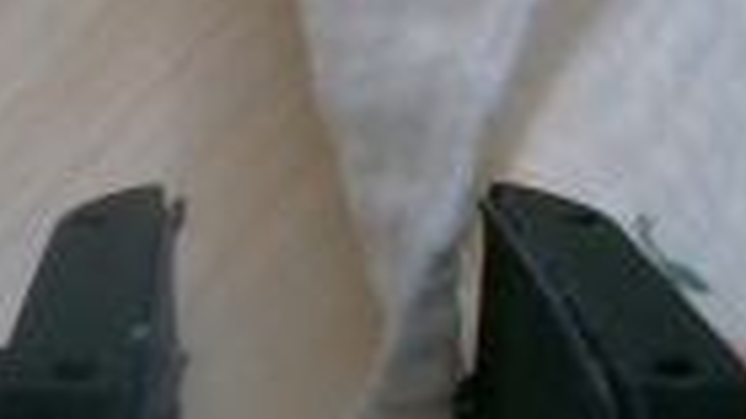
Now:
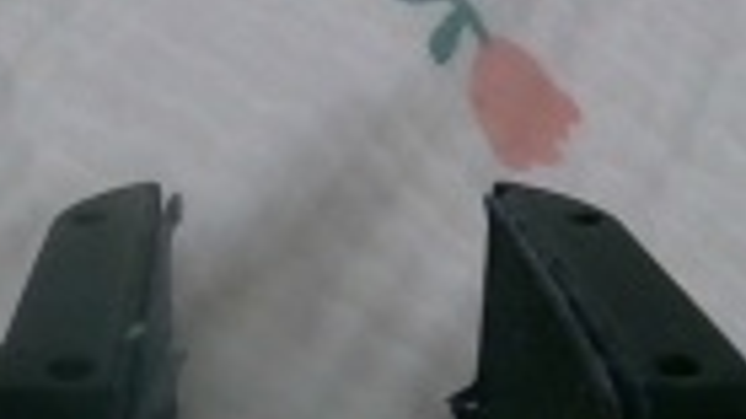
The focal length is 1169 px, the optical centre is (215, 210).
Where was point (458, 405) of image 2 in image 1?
on the gripper
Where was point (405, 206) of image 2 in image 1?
out of view
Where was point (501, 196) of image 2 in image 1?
on the gripper
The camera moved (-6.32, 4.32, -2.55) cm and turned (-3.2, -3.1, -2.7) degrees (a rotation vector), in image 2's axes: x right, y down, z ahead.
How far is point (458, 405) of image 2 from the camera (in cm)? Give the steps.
Same point in image 1: it moves with the camera, so can't triangulate
Estimated depth ≈ 11.9 cm
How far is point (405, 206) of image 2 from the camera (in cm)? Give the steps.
Same point in image 1: out of view, so can't triangulate
Estimated depth ≈ 12.9 cm
